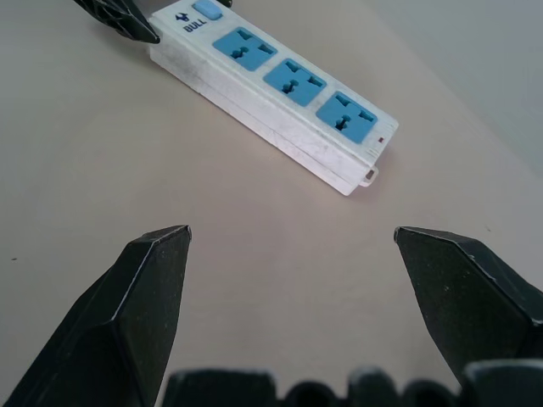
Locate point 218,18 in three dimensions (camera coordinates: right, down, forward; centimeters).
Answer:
(-3.7, -14.1, 25.4)

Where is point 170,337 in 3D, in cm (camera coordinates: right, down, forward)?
(-2.4, 3.4, 8.4)

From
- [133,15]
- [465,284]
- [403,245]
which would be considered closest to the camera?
[465,284]

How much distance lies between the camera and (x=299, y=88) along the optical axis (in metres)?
0.24

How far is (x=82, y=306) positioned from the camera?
6.1cm

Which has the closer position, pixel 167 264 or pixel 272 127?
pixel 167 264

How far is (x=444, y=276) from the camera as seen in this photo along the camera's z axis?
0.08 meters

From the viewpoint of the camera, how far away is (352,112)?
0.24 m

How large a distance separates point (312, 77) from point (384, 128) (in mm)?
66

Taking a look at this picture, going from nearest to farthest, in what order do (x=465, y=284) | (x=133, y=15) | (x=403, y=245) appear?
(x=465, y=284) < (x=403, y=245) < (x=133, y=15)

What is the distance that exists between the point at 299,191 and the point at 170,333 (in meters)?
0.17

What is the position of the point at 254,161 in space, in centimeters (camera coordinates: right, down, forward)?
(-0.9, -3.0, 24.4)

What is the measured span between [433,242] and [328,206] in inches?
6.31

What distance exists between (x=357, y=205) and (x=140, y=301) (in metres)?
0.21

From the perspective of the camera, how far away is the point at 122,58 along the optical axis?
257mm

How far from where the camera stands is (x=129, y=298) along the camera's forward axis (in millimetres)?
62

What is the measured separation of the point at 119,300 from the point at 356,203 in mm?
213

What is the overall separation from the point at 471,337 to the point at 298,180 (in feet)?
0.61

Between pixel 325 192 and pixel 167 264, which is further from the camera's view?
pixel 325 192

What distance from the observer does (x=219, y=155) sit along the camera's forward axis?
0.24m

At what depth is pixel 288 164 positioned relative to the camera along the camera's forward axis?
252mm

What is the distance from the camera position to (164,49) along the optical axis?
247 millimetres

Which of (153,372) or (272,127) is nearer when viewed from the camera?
(153,372)
